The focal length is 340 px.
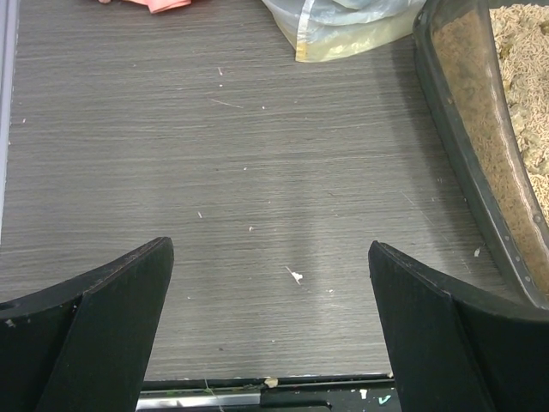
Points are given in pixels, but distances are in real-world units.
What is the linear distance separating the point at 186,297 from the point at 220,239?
68 mm

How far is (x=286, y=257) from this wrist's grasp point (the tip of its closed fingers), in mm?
204

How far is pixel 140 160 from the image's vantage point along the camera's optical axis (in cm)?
36.8

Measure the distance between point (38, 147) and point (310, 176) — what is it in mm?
308

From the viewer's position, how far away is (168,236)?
0.356 meters

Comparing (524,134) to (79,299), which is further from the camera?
(524,134)

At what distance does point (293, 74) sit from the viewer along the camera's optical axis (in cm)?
37.9

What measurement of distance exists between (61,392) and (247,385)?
30.0 cm

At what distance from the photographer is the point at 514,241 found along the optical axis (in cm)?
28.3

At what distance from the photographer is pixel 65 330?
7.2 cm

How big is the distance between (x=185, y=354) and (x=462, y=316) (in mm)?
320

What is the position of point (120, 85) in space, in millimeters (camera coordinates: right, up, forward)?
(-178, 140, 382)

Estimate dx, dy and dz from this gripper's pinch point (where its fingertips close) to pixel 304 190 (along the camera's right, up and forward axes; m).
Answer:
(0.033, 0.034, 0.210)

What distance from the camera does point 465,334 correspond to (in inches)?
2.95

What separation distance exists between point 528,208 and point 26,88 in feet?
1.724

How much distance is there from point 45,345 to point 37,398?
1.3 centimetres

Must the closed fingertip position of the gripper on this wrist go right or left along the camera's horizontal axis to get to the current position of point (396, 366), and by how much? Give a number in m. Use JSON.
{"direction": "right", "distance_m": 0.045}

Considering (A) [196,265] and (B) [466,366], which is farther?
(A) [196,265]

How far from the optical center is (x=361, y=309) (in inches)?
13.40

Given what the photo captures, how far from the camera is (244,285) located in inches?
13.65

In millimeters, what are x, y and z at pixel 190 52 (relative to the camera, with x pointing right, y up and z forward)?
(-99, 179, 385)

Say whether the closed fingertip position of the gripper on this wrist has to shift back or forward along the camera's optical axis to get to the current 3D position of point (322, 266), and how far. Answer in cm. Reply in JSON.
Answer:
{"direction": "forward", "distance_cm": 19.8}

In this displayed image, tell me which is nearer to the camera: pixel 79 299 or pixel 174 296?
pixel 79 299

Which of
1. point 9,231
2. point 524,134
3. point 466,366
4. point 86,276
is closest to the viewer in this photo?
point 466,366

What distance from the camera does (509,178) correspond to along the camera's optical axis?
274mm

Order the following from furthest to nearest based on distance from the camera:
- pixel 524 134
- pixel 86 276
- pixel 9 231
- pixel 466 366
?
pixel 9 231 → pixel 524 134 → pixel 86 276 → pixel 466 366

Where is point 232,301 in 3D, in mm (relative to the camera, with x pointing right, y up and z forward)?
(-43, -97, 345)
